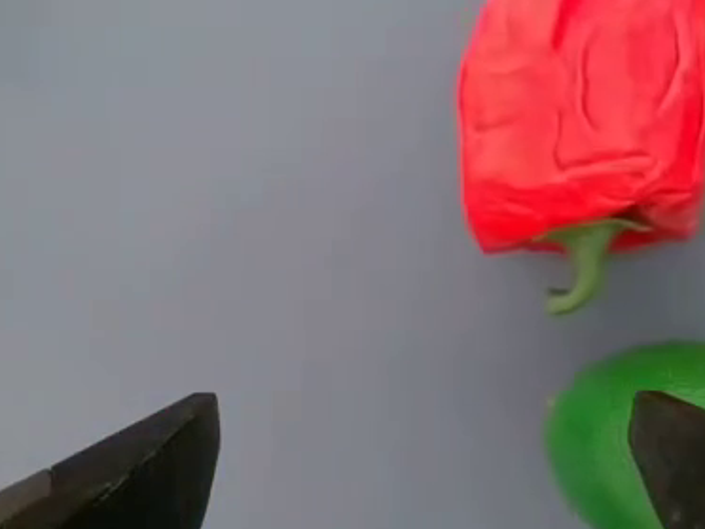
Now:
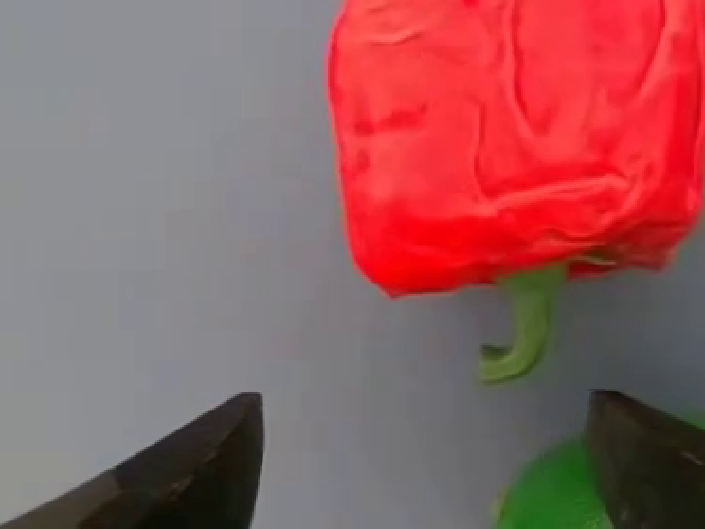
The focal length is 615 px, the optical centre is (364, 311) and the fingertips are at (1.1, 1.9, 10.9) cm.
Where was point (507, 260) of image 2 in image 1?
[571, 214]
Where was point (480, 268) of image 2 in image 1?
[553, 220]
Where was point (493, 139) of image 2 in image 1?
[567, 133]
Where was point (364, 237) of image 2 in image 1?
[476, 200]
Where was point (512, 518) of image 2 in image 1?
[564, 416]
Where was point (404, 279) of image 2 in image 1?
[501, 228]
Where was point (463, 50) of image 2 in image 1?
[548, 79]
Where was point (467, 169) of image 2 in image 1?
[548, 153]
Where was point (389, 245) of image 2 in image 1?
[493, 204]
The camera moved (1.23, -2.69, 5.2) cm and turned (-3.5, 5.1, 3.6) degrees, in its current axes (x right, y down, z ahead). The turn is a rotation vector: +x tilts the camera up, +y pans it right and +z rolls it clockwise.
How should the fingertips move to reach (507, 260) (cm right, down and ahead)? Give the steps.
In image 1: (571, 214)
Lens distortion: small
With the camera's turn undone = (571, 214) rotated by (3.5, -5.1, -3.6) degrees = (506, 167)
Disparity in y = 167 - 260 = -93 px
Pixels from centre = 167 - 311 = -144 px
Depth = (focal length * move down - pixels from centre * move ahead) / disparity = (615 * (-2.69) - (-144) * 5.2) / (-93) = (-1654.35 - (-748.8)) / (-93) = -905.55 / (-93) = 9.7 cm
Right of the camera = (x - centre x) * depth / focal length = (507 - 364) * 9.7 / 615 = 2.3 cm
Down from the camera = (y - centre y) * depth / focal length = (260 - 311) * 9.7 / 615 = -0.8 cm
Offset = (right, down, depth) - fingertips = (2.3, -0.8, 9.7) - (1.1, 1.9, 10.9) = (1.2, -2.7, -1.2) cm
Between the fingers? no
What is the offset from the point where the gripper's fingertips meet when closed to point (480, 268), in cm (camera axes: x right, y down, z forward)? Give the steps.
In image 1: (553, 220)
Lens distortion: small
With the camera's turn undone = (553, 220) rotated by (3.5, -5.1, -3.6) degrees = (489, 174)
Disparity in y = 174 - 268 = -94 px
Pixels from centre = 174 - 311 = -137 px
Depth = (focal length * move down - pixels from centre * move ahead) / disparity = (615 * (-2.69) - (-137) * 5.2) / (-94) = (-1654.35 - (-712.4)) / (-94) = -941.95 / (-94) = 10.0 cm
Right of the camera = (x - centre x) * depth / focal length = (480 - 364) * 10.0 / 615 = 1.9 cm
Down from the camera = (y - centre y) * depth / focal length = (268 - 311) * 10.0 / 615 = -0.7 cm
Offset = (right, down, depth) - fingertips = (1.9, -0.7, 10.0) - (1.1, 1.9, 10.9) = (0.8, -2.6, -0.9) cm
Between the fingers? no
